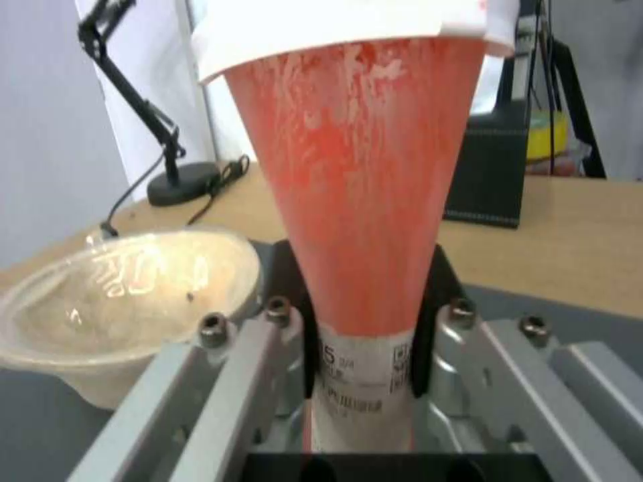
Euclidean the point at x=620, y=169–the cup seen at x=362, y=174 (millimetres): 2912
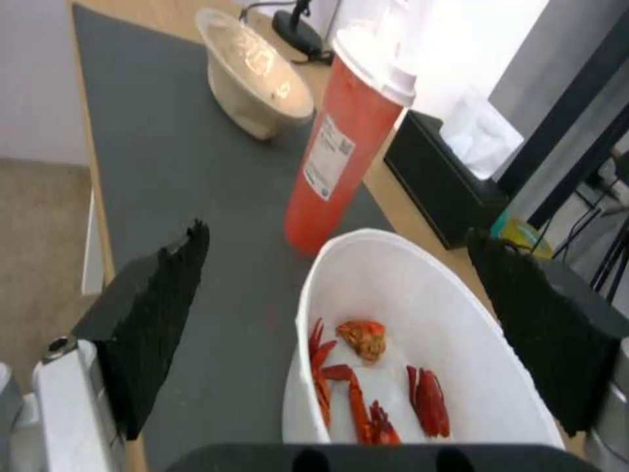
Euclidean the point at x=472, y=400–the shallow beige bowl seen at x=252, y=72 (millimetres): 465
